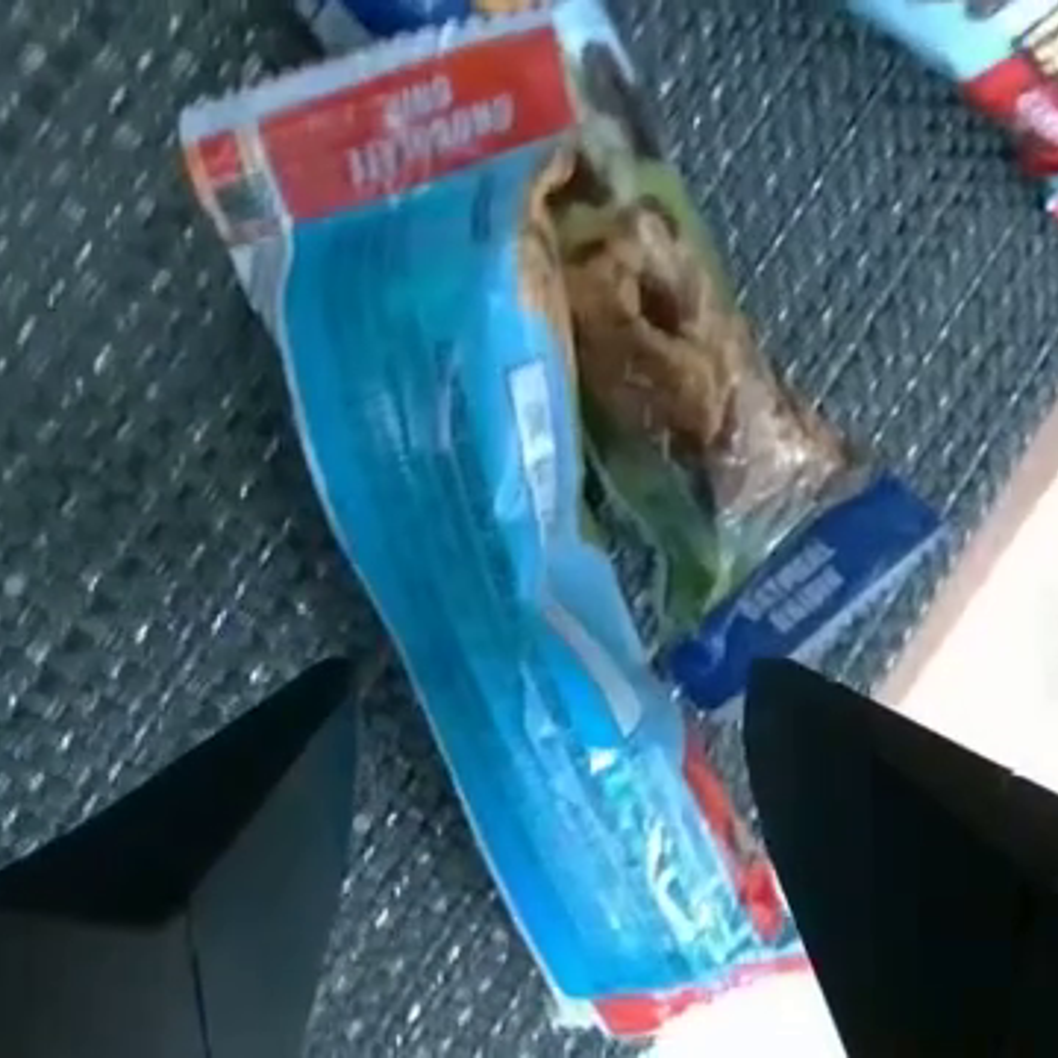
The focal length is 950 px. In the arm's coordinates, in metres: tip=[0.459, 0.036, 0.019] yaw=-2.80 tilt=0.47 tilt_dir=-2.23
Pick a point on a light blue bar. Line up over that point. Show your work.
Light blue bar: pixel (448, 504)
Spot straight below the gripper: (531, 680)
Gap right in the picture ≈ -0.012 m
Gap up in the picture ≈ 0.022 m
Picture right, in the arm's axes = (cos(yaw), sin(yaw)) = (cos(-2.80), sin(-2.80)) = (-0.942, -0.335)
Picture up, in the arm's axes = (-sin(yaw), cos(yaw)) = (0.335, -0.942)
Move = gap right × picture right + gap up × picture up = -0.012 × (-0.942, -0.335) + 0.022 × (0.335, -0.942) = (0.019, -0.017) m
Goal = tip + move = (0.459, 0.036) + (0.019, -0.017) = (0.478, 0.019) m
Length of the move = √(0.019² + (-0.017)²) = 0.025 m
Lined up before moving (within 0.02 m)? 0.025 ≥ 0.02, so no
